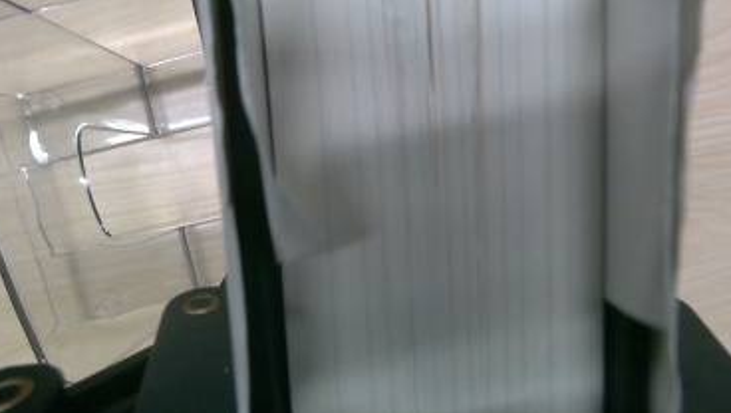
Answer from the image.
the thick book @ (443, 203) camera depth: 5.8 centimeters
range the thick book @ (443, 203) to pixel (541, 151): 1.5 centimeters
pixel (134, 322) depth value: 26.3 centimeters
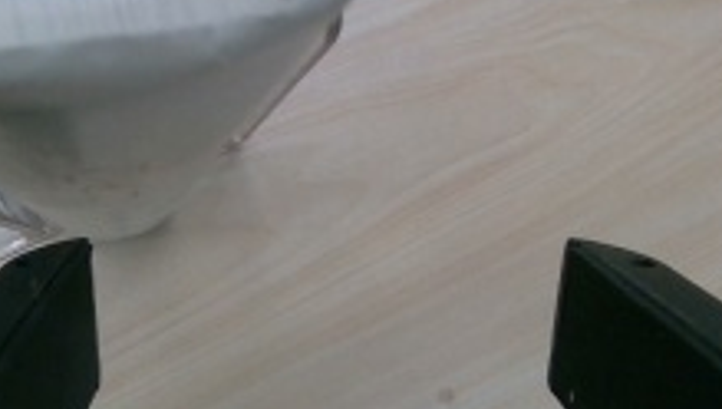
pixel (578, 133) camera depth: 30.4 centimeters
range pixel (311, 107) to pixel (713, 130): 17.2 centimeters
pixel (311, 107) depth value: 27.1 centimeters
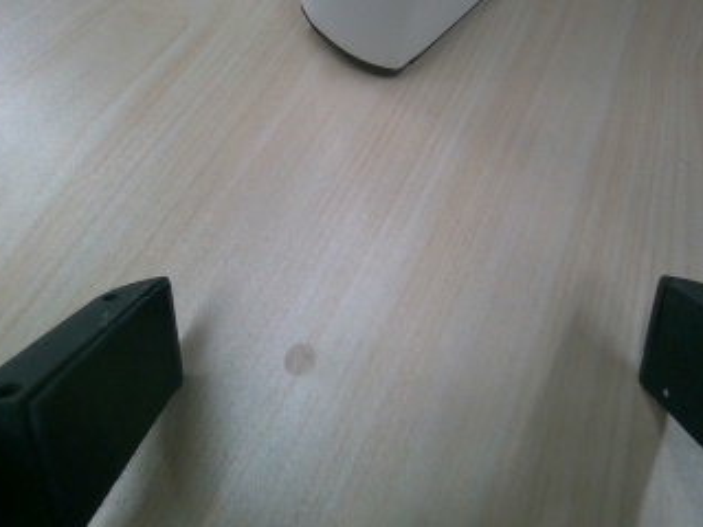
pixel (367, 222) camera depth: 11.2 centimeters
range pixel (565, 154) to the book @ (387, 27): 5.8 centimeters
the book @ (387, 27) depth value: 12.7 centimeters
